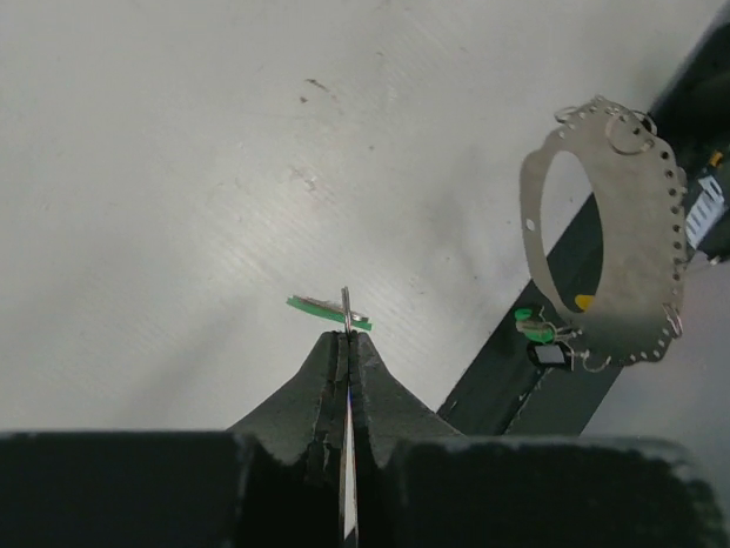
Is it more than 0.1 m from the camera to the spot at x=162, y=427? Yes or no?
Yes

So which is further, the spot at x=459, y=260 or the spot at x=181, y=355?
The spot at x=459, y=260

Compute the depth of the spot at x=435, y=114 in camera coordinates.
0.406 m

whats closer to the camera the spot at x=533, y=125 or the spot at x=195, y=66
The spot at x=195, y=66

